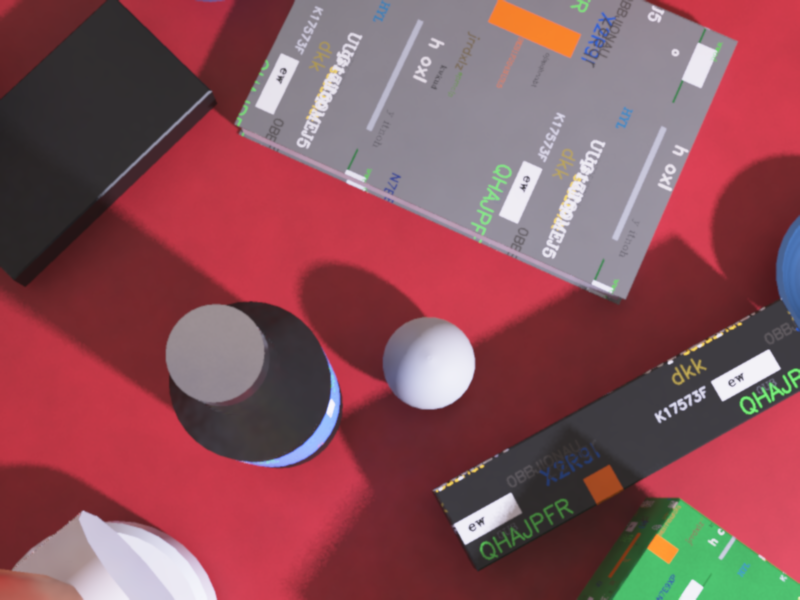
sensor-to-ball at (428, 363) distance: 58.4 cm.
distant one of the bottle at (253, 384), the book at (499, 118): The book.
sensor-to-box at (623, 436) distance: 58.5 cm.
